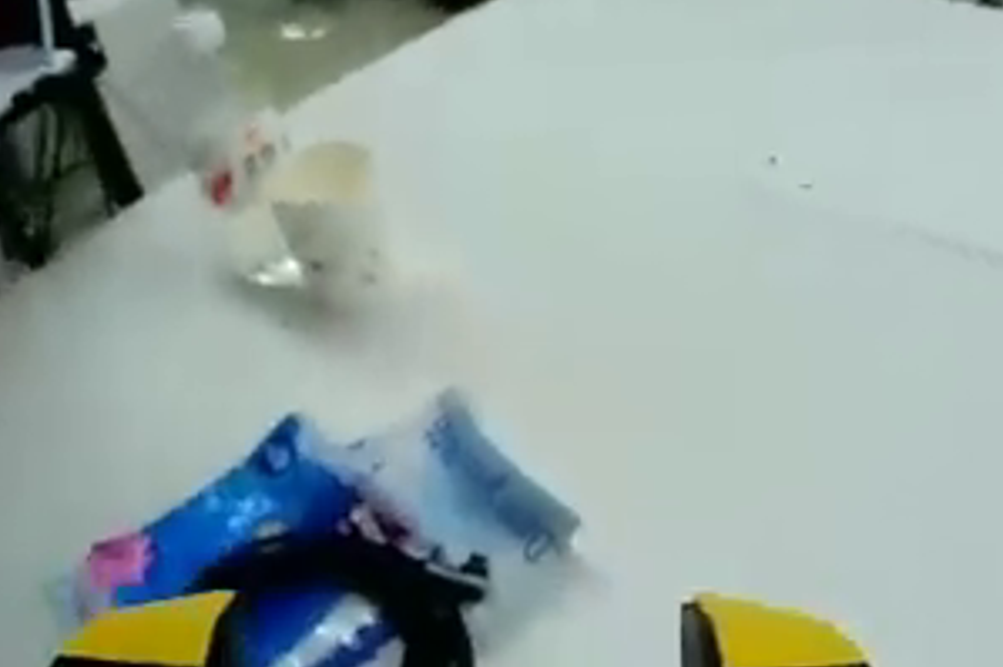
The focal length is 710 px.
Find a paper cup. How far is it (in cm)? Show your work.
Position in the image: (333, 269)
Edges: (313, 144), (340, 300)
Apparent span = sqrt((340 - 313)**2 + (300 - 144)**2) = 158 px
Actual span ~ 9.4 cm
Distance from the camera = focal length * actual span / apparent span = 710 * 9.4 / 158 = 42.2 cm
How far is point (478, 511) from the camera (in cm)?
27.2
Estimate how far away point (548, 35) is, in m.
0.758
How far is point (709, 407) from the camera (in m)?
0.310
